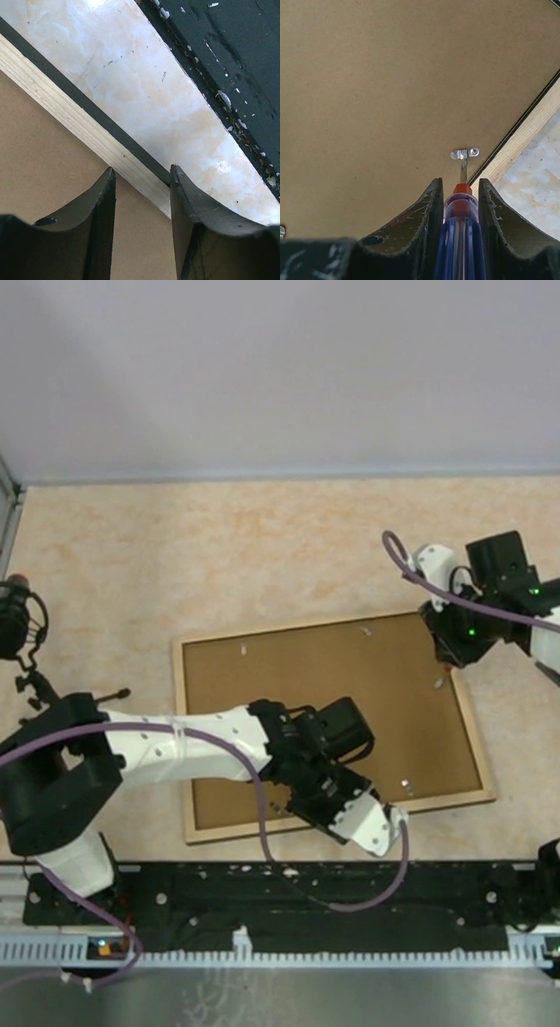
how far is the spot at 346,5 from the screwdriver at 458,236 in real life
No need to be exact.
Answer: about 7 in
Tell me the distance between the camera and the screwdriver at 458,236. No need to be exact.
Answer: about 5 in
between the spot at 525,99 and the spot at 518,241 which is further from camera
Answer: the spot at 525,99
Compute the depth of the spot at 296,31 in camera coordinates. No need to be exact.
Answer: about 9 in
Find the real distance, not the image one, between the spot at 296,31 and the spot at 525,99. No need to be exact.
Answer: about 7 in
